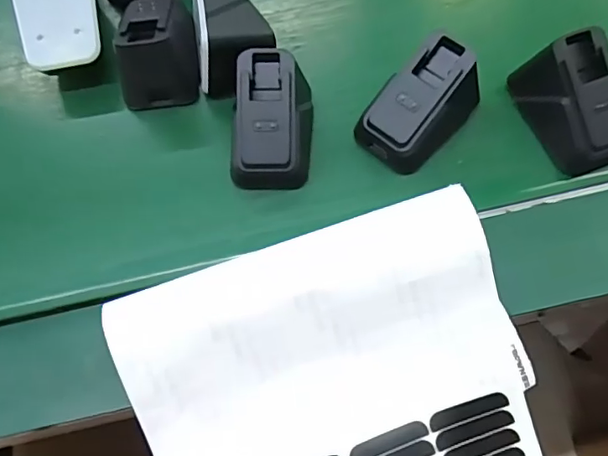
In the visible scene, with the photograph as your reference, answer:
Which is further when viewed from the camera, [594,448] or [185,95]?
[594,448]

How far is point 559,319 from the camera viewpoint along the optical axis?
3.100 feet

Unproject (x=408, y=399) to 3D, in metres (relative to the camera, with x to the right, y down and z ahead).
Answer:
(0.048, 0.078, 0.236)

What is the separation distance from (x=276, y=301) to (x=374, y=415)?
0.069m

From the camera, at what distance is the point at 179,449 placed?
0.757 ft

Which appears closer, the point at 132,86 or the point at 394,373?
the point at 394,373

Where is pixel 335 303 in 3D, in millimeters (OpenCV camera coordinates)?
(14, 33, 226)

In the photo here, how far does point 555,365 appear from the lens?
93.4cm

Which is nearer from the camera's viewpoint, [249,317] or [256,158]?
[249,317]

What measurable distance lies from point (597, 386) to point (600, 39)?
2.814 feet

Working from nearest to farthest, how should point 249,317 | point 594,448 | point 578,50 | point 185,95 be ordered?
point 249,317 → point 578,50 → point 185,95 → point 594,448

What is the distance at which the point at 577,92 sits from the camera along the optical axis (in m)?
0.261

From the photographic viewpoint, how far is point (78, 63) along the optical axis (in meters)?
0.291

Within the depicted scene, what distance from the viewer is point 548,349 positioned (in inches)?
36.75

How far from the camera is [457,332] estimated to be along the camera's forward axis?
0.772 ft

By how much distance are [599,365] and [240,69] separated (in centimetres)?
93.6

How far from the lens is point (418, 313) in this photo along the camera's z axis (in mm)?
231

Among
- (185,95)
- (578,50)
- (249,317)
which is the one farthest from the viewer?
(185,95)

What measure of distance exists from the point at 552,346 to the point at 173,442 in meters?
0.877

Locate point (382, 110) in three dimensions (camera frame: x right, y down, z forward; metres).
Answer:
(0.041, -0.062, 0.271)

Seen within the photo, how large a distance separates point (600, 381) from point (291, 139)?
91.4 centimetres

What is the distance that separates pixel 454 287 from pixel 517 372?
5.3 cm

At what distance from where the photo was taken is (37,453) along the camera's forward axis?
1.646ft
